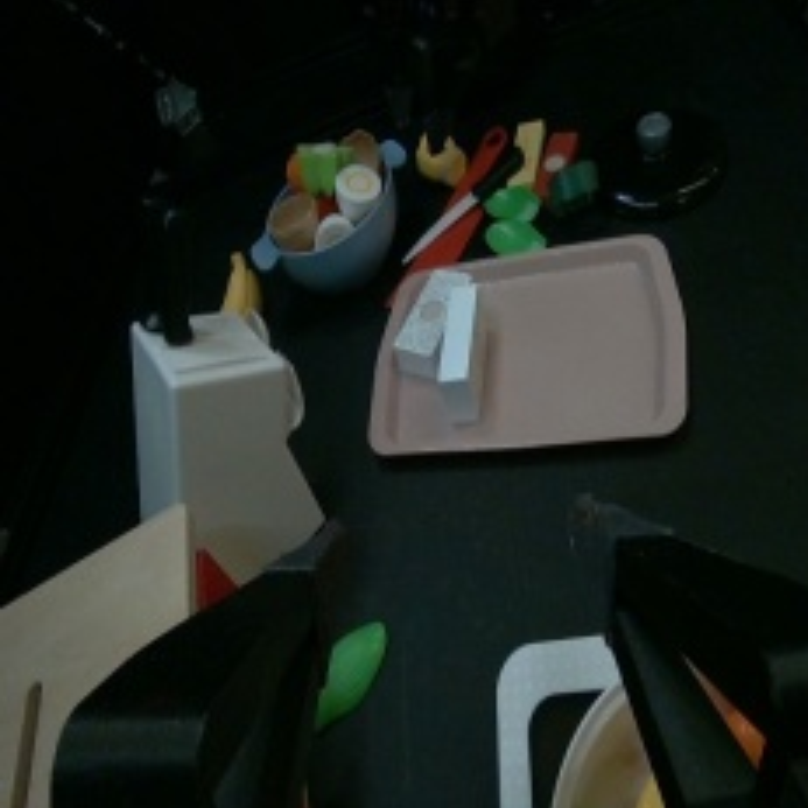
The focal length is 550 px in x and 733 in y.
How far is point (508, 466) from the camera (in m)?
0.348
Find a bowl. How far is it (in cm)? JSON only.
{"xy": [348, 264], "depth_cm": 43.7}
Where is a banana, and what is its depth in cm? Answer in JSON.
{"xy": [243, 288], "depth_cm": 46.3}
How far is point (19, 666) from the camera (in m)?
0.237
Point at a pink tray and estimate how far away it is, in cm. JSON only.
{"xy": [585, 344], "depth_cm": 37.6}
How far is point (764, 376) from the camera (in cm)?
33.1
